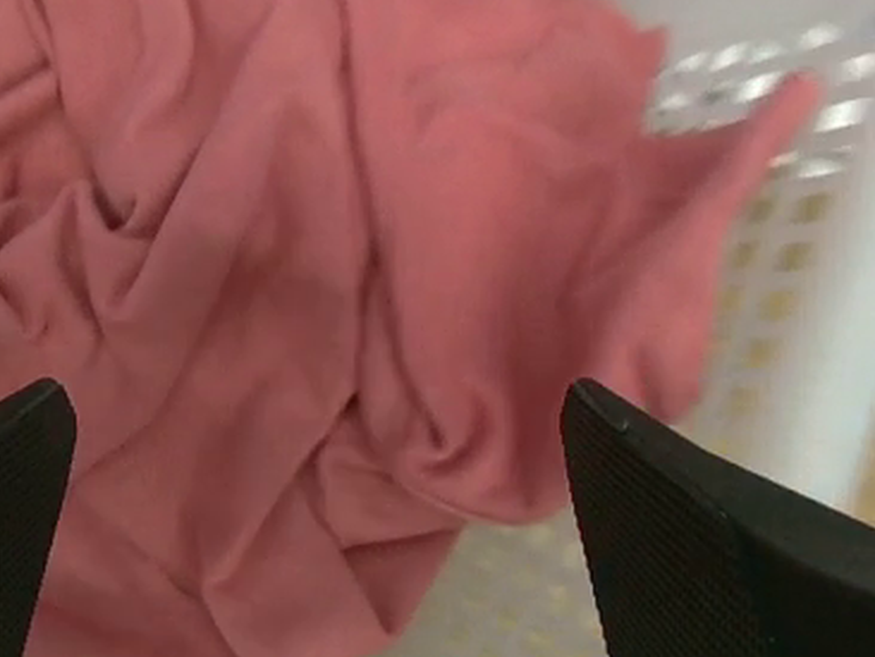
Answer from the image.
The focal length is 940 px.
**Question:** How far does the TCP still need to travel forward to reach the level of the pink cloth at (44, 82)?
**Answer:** That'd be 0.092 m.

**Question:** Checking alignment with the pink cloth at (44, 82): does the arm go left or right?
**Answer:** Pretty sure it's left.

